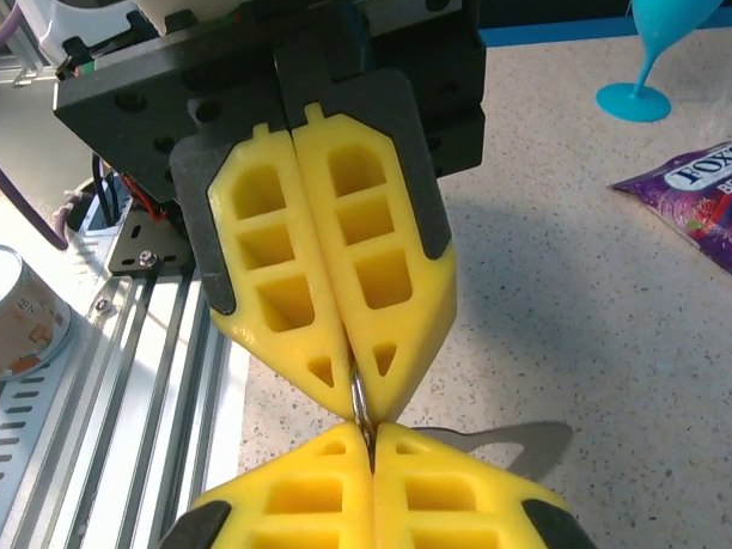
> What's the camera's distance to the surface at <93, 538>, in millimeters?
264 millimeters
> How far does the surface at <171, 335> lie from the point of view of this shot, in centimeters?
35.0 centimeters
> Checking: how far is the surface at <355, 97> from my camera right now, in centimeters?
9.6 centimeters
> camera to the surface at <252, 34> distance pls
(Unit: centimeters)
10.2 centimeters
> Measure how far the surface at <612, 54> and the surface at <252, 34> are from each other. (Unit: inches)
24.0 inches
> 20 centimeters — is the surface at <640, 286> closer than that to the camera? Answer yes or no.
no
